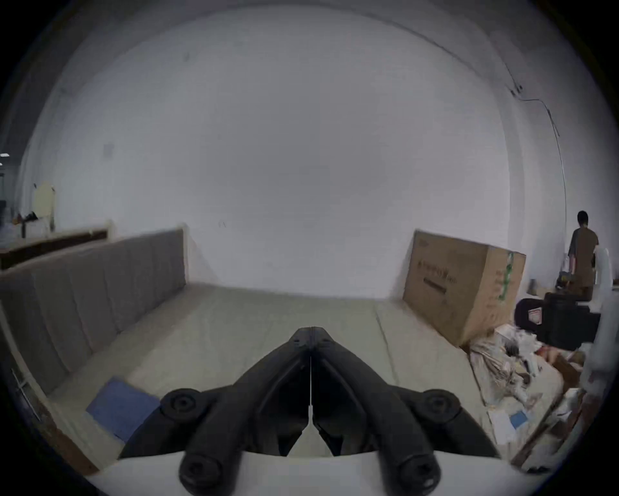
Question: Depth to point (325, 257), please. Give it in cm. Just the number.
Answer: 111.6

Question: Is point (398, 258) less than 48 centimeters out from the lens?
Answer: No.

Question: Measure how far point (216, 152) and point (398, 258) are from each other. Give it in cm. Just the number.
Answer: 137.1

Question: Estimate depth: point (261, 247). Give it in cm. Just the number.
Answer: 109.0

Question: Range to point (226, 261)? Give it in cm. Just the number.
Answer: 109.5

